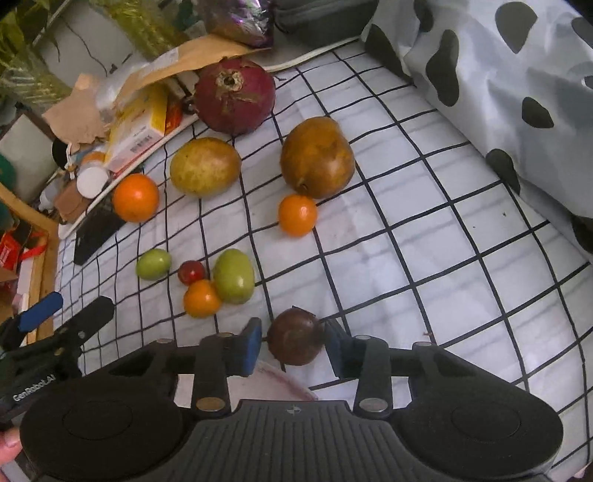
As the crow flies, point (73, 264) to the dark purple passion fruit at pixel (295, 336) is 39.6 cm.
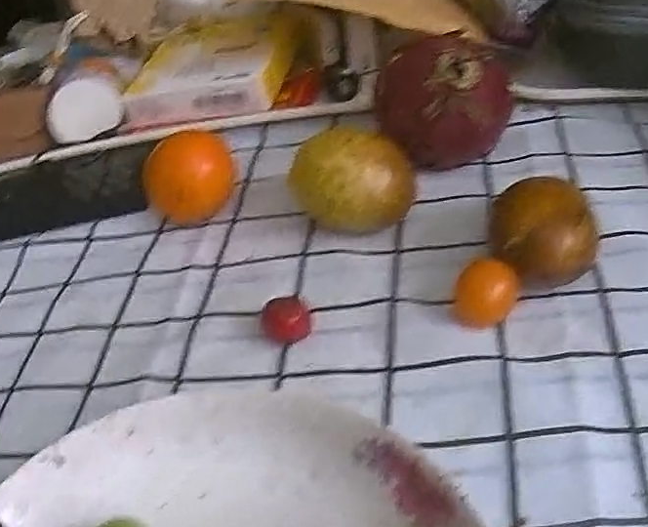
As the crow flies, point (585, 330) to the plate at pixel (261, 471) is 14.4 cm.
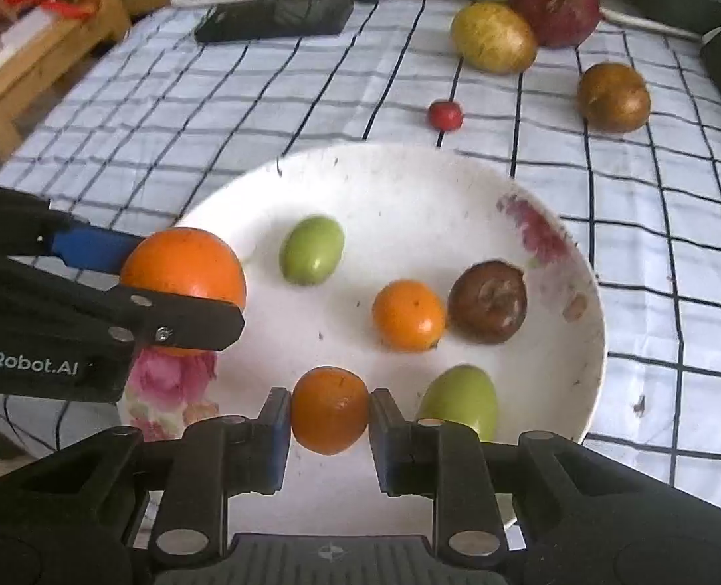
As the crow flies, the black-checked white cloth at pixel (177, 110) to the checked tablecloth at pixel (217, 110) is 3.7 cm.
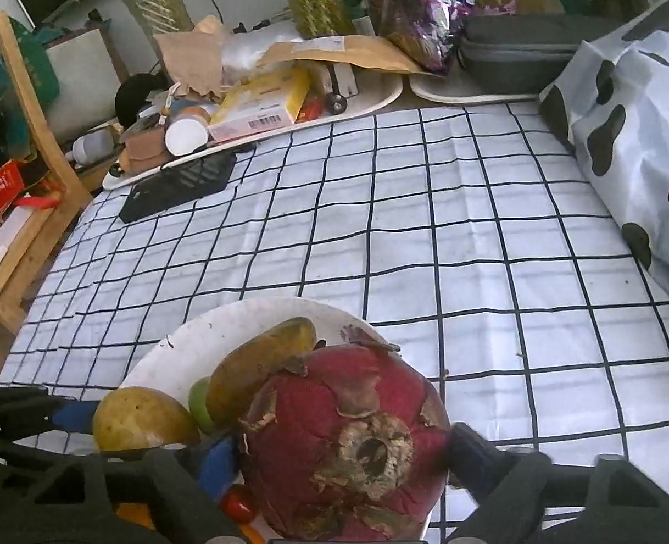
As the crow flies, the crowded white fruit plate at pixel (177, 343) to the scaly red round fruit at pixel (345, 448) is 17.2 cm.
